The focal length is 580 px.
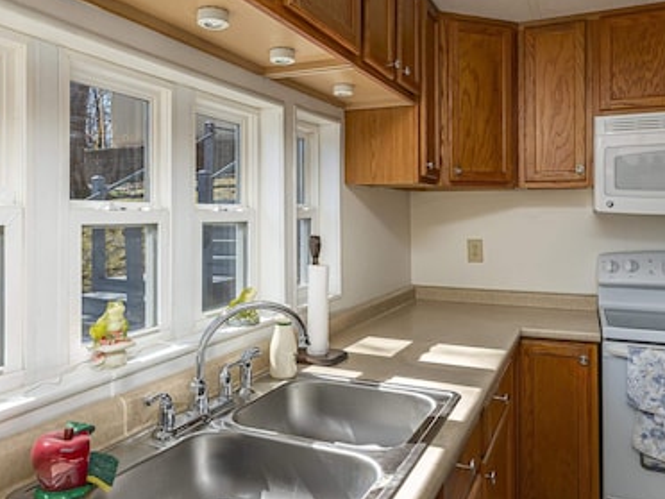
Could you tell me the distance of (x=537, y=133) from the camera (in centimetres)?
281

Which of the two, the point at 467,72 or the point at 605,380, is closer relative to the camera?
the point at 605,380

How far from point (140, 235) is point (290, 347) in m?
0.55

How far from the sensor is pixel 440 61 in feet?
8.71

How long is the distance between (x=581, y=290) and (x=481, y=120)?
101 cm

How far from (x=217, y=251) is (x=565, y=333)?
4.81 ft

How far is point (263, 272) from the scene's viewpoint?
2066 millimetres

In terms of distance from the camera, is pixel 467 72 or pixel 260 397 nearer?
pixel 260 397

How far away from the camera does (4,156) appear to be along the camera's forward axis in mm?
1150

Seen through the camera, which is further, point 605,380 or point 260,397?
point 605,380

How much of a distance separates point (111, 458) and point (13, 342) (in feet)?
1.09

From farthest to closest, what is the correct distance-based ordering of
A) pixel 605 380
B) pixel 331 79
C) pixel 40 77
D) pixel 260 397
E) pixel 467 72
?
pixel 467 72, pixel 605 380, pixel 331 79, pixel 260 397, pixel 40 77

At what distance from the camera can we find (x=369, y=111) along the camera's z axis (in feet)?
8.26

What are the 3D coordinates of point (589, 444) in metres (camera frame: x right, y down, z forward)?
(1.03, 0.79, 2.37)

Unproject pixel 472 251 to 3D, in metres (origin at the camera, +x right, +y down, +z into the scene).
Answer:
(0.76, 0.02, 3.23)

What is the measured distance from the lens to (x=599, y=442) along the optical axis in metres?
2.37

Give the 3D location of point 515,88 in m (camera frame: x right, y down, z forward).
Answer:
(0.85, -0.74, 2.84)

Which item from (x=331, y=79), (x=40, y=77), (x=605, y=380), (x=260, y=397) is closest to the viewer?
(x=40, y=77)

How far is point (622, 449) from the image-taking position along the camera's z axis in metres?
2.28

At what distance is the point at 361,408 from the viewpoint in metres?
1.65

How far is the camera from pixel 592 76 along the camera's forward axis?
2714mm

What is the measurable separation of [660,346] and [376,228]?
130 centimetres

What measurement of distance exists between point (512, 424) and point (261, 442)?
4.35 ft
